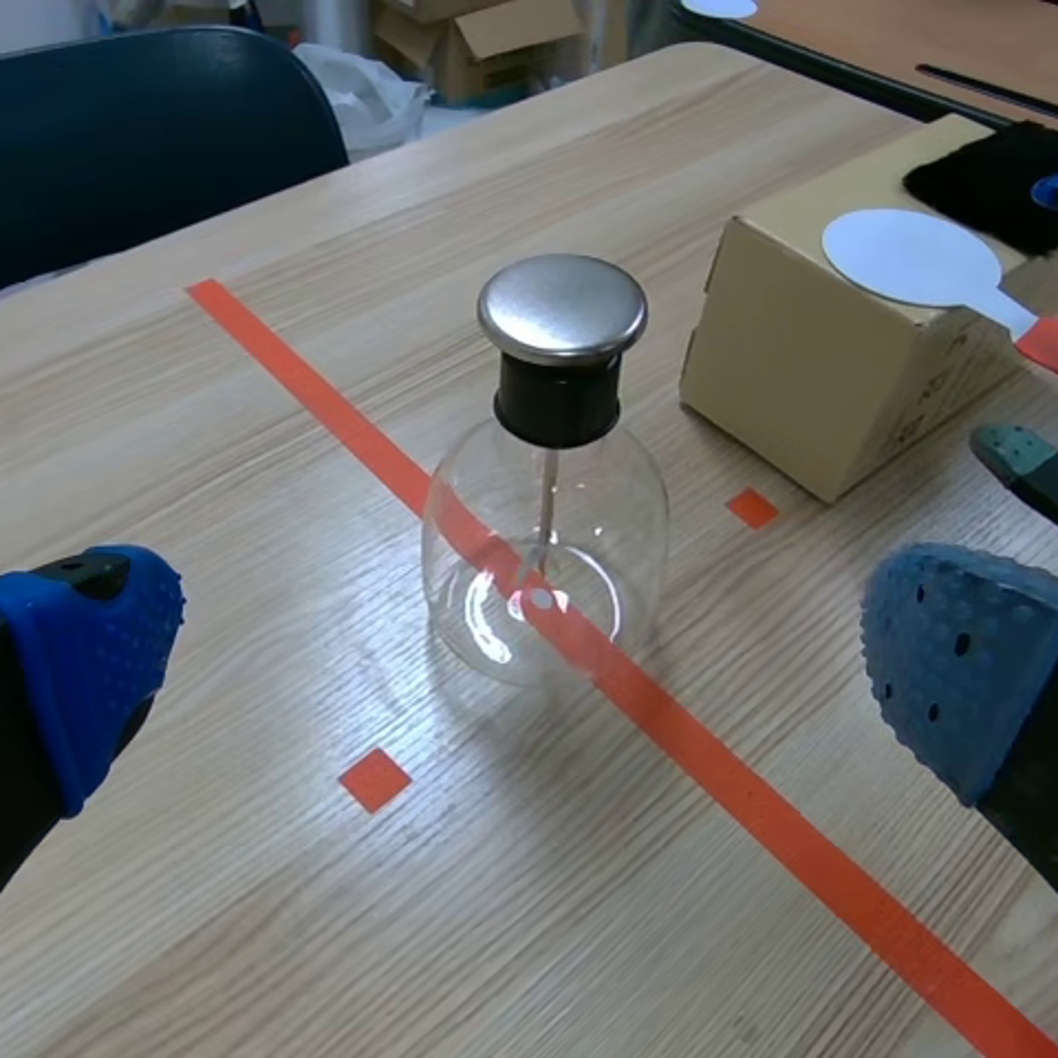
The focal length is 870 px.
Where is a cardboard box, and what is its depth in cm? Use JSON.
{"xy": [483, 54], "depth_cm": 200.8}
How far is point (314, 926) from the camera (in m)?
0.29
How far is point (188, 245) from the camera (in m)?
0.55
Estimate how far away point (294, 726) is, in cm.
33.4
